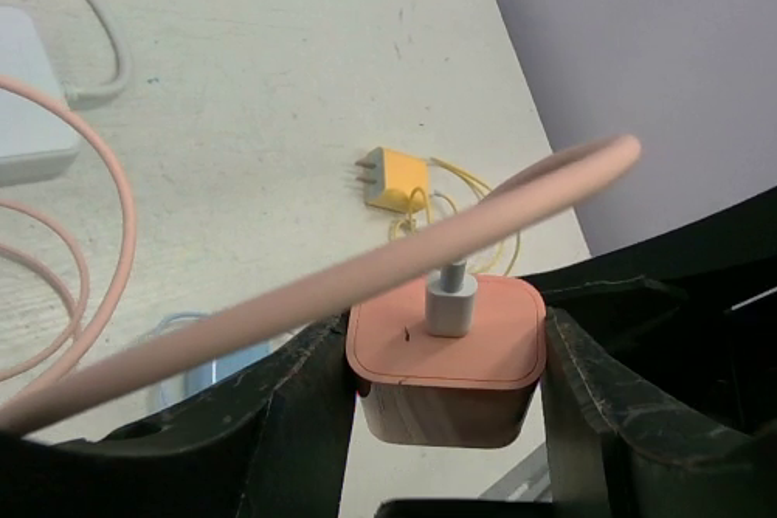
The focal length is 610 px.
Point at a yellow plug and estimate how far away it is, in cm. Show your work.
Pixel: (396, 174)
Opposite edges: (365, 173), (428, 189)
Span in pixels = sqrt((428 - 365)**2 + (189 - 173)**2) = 65 px
True span ~ 5.0 cm
Distance = focal length * true span / span in pixels = 610 * 5.0 / 65 = 46.9 cm
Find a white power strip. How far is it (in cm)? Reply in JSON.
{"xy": [30, 146], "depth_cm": 28.3}
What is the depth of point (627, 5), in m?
0.639
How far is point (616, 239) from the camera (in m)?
0.705
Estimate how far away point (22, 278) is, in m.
0.294
